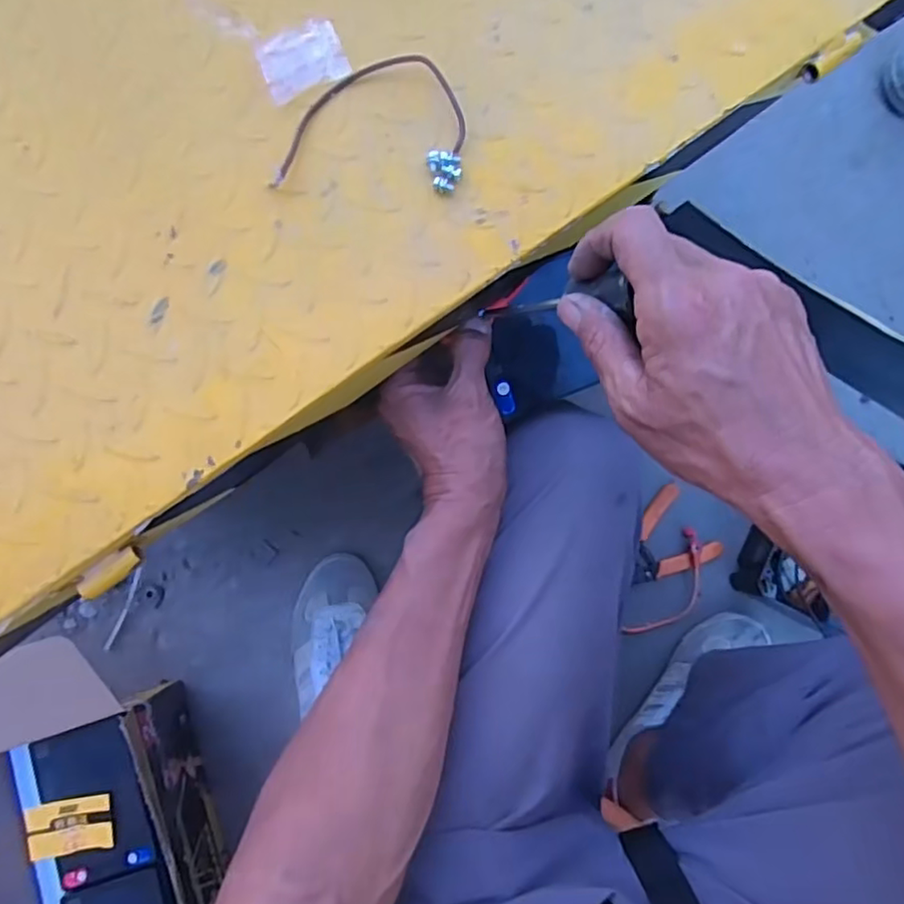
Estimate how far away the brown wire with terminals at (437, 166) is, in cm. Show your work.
Edge pixels: (294, 132), (466, 131)
True size: about 10.0 cm
Apparent size = sqrt((466 - 294)^2 + (132 - 131)^2) = 172 px
Focal length: about 620 px
Distance = focal length * true size / apparent size = 620 * 10.0 / 172 = 36.0 cm
